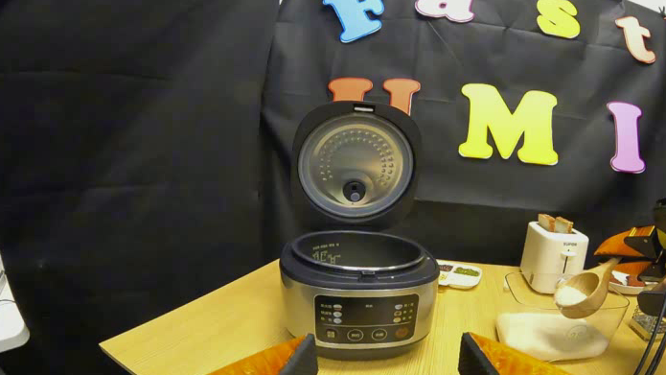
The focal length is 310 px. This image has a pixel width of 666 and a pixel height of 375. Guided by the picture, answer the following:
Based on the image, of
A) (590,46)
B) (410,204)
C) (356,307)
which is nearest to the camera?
(356,307)

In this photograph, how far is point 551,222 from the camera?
554 mm

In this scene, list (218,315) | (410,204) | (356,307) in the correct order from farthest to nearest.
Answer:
(410,204) > (218,315) > (356,307)

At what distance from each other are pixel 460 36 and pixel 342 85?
0.446 meters

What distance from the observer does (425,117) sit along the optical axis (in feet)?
2.919

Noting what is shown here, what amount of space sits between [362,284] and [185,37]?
0.897 meters

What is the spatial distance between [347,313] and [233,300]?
280mm

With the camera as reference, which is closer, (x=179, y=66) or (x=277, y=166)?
(x=179, y=66)

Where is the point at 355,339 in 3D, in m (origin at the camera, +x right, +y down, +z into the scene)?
(0.018, 0.202, 0.321)

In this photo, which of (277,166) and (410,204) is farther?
(277,166)

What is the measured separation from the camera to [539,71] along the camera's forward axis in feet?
2.523

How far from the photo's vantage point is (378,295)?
31.3 centimetres

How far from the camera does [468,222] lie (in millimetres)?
848

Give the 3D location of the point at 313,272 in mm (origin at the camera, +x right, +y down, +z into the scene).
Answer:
(-25, 112, 345)

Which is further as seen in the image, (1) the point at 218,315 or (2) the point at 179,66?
(2) the point at 179,66

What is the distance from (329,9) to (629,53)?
3.838 feet

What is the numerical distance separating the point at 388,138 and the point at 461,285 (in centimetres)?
40.0

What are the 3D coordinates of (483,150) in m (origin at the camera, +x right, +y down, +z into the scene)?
(0.445, -0.135, 0.833)

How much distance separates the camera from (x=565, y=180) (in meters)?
0.738

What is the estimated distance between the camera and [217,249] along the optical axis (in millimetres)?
915

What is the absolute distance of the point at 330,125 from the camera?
49.8 cm

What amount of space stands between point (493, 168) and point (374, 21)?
0.723 metres

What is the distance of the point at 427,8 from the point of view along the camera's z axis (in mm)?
890
